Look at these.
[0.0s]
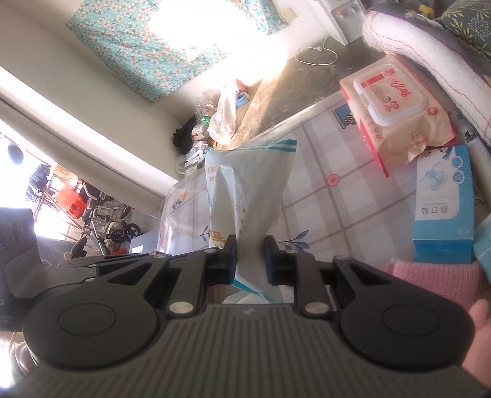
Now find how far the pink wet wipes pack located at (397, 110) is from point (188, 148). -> 1723 mm
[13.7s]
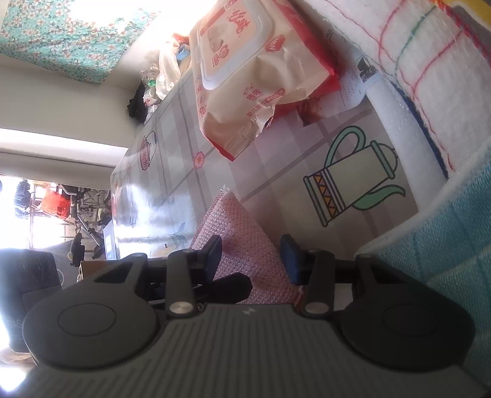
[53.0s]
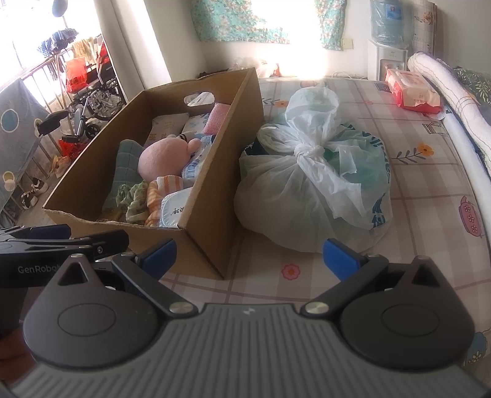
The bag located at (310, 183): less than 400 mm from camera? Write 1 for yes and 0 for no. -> 1
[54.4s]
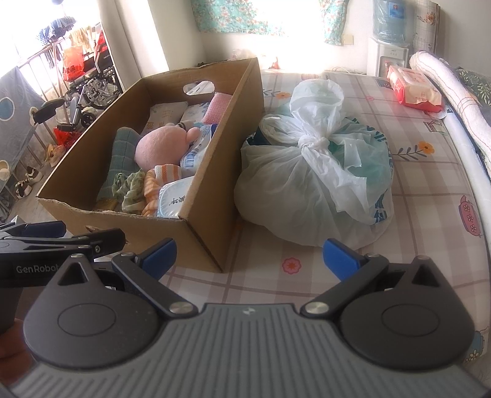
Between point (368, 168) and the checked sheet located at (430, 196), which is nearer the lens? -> point (368, 168)
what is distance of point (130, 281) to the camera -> 69 mm
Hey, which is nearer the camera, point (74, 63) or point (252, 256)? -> point (252, 256)
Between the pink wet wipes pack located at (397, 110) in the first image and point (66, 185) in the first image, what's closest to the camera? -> the pink wet wipes pack located at (397, 110) in the first image
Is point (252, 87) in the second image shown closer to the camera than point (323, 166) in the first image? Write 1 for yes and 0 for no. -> 1
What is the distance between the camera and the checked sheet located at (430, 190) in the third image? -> 281 mm
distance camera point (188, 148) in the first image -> 1789 mm
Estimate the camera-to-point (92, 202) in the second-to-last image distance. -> 348 mm
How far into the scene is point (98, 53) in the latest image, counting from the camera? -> 1411 mm
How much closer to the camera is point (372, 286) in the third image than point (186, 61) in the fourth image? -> 1582 mm
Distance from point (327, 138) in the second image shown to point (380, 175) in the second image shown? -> 46 mm
